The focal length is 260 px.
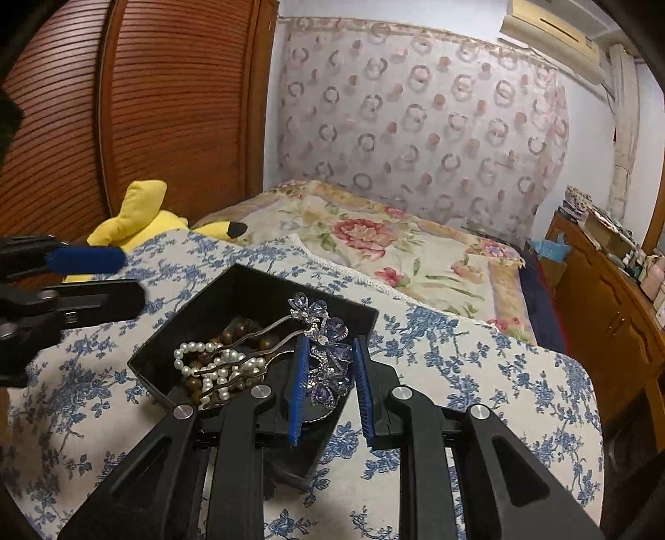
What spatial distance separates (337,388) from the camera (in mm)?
115

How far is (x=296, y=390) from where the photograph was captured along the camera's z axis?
81mm

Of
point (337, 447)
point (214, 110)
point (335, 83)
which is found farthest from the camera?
point (335, 83)

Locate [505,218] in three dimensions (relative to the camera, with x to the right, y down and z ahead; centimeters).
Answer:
(133.7, -47.4, 159.3)

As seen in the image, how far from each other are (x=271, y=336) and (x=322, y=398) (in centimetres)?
10.9

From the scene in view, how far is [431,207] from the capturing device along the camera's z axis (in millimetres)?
1833

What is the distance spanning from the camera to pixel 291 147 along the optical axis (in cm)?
195.5

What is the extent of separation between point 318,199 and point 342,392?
3.889ft

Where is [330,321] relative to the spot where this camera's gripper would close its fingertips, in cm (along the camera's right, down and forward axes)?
(-0.2, -1.5, 0.8)

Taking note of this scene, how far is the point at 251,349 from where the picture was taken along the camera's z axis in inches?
8.18

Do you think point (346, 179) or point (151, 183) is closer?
point (151, 183)

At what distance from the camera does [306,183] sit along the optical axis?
1.28 m

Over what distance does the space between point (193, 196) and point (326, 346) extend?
104.5 centimetres

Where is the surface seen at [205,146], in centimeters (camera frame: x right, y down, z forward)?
(-52.1, -55.5, 86.1)

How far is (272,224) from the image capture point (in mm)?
949

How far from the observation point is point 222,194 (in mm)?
1088

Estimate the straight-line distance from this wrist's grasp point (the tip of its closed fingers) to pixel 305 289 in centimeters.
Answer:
7.4

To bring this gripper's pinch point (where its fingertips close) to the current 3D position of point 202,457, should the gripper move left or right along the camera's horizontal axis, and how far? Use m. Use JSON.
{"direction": "left", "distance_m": 0.041}

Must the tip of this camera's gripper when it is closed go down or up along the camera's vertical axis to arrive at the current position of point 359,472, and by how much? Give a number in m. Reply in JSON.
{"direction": "down", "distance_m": 0.092}

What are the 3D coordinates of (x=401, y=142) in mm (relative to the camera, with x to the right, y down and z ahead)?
(517, -1018, 1648)

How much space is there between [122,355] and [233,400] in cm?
19.8

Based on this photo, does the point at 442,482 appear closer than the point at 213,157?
Yes

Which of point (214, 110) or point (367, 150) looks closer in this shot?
point (214, 110)

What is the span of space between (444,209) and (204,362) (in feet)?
6.53

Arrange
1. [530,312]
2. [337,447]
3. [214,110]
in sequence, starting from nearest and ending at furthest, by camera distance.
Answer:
[337,447] → [530,312] → [214,110]

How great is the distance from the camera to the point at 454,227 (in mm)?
1836

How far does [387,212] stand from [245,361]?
120.0cm
